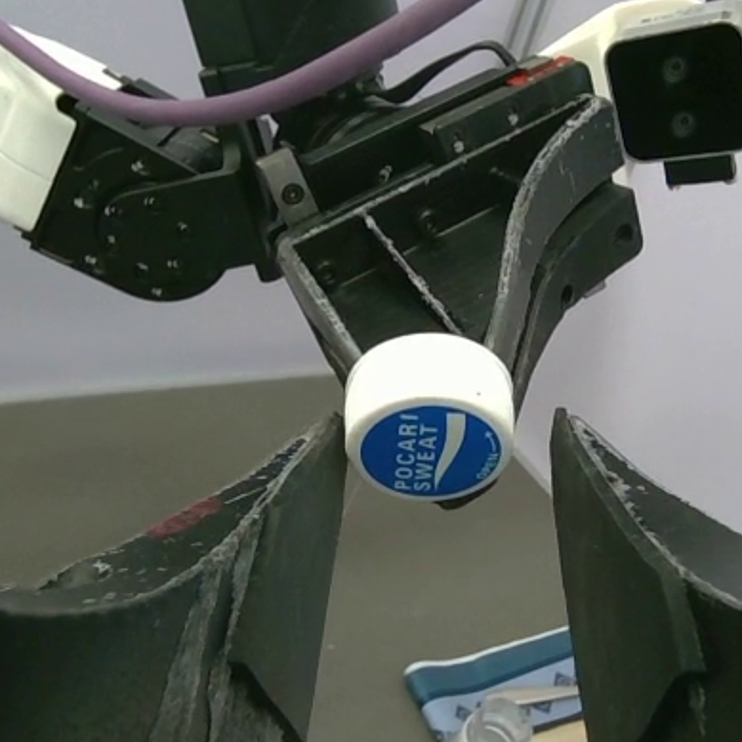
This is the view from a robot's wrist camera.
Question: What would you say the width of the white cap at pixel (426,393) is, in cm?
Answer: I'd put it at 2.9 cm.

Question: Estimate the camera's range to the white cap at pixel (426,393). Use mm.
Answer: Roughly 125 mm.

